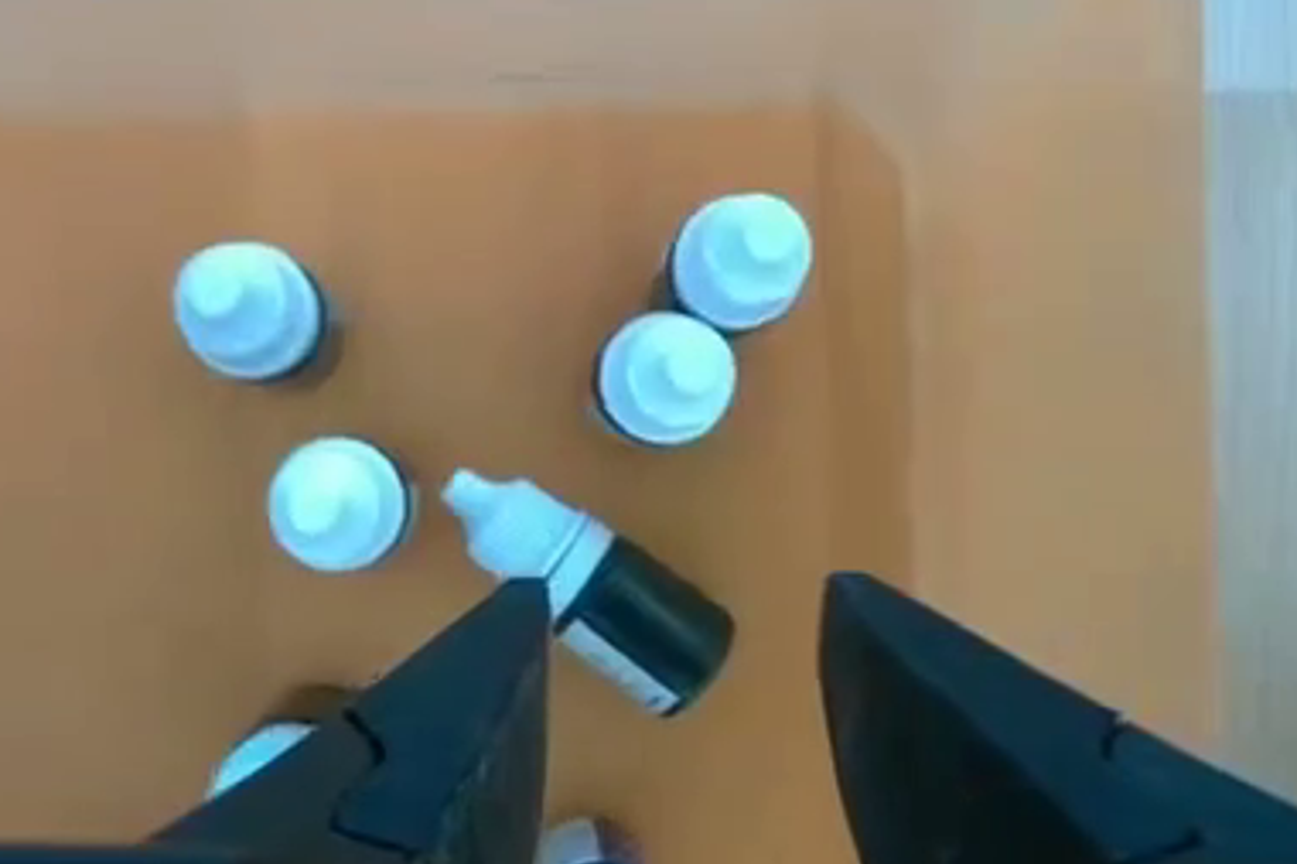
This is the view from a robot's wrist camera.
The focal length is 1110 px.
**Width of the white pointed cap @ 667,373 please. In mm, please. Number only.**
18

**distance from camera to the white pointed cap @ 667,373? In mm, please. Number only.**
139

